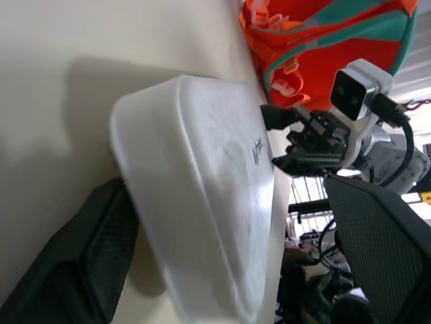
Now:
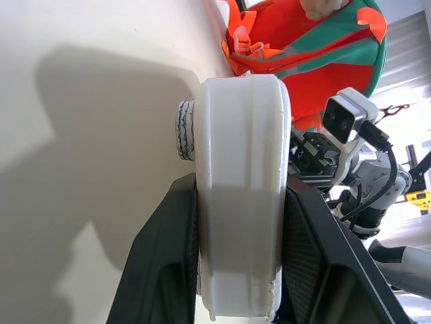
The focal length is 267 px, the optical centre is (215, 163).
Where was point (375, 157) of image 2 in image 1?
[389, 139]
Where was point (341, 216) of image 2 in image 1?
hidden
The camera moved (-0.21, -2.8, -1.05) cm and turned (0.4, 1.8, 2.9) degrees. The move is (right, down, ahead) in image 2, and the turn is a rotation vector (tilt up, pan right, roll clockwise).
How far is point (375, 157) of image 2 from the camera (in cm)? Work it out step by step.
Same point in image 1: (389, 139)
Lens distortion: small
With the camera's turn undone = (389, 139) rotated by (-0.4, -1.8, -2.9) degrees = (376, 133)
Disparity in y = 133 - 157 = -24 px
Pixels from centre = 133 - 163 = -30 px
Depth = (focal length * move down - pixels from centre * move ahead) / disparity = (267 * (-2.8) - (-30) * (-1.05)) / (-24) = (-747.6 - 31.5) / (-24) = -779.1 / (-24) = 32.5 cm
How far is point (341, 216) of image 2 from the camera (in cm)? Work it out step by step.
Same point in image 1: hidden, so can't triangulate
Depth by eye ≈ 39.8 cm
